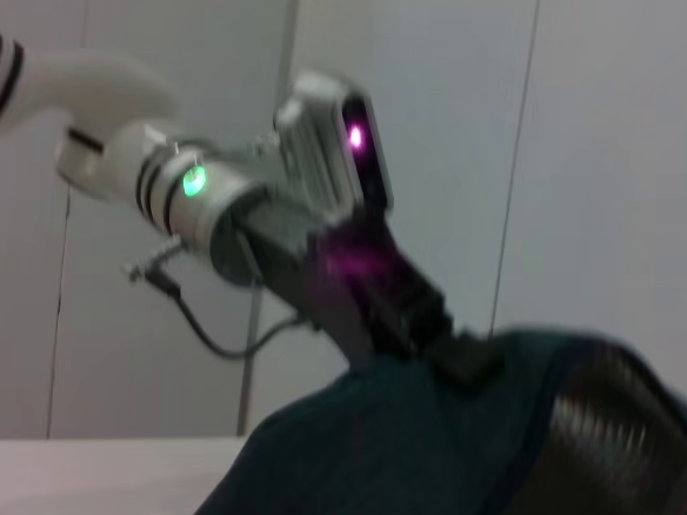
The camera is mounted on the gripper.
**From the camera, how far is the surface at (566, 245)?**
61.4 centimeters

**From the camera, how far is the surface at (178, 29)?**
131.7 centimeters

**From the camera, how far is the surface at (566, 1)?**
63.9 centimeters

**From the camera, how far is the surface at (417, 339)?**
28.2 centimeters

**From the camera, how far is the surface at (166, 321)?**
139.8 centimeters

**From the camera, how far is the surface at (175, 135)?**
41.6 centimeters

**So how far away from us is the surface at (231, 261) in this picture?**
38.1 centimeters

**I'm wondering how far the surface at (566, 1) is from the surface at (566, 245).**
22.0 centimeters

